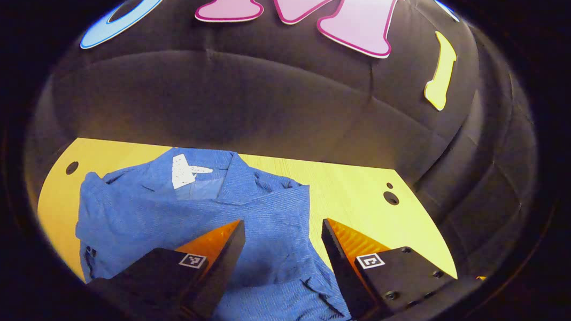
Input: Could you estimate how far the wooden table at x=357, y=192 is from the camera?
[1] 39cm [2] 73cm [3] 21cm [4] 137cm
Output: 1
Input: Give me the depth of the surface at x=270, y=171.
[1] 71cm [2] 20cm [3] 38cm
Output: 3
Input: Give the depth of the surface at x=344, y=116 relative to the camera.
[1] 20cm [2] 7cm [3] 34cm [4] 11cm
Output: 3
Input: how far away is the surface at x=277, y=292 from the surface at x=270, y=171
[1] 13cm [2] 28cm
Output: 2
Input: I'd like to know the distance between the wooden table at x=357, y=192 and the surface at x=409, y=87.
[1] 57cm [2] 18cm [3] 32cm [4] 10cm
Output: 3
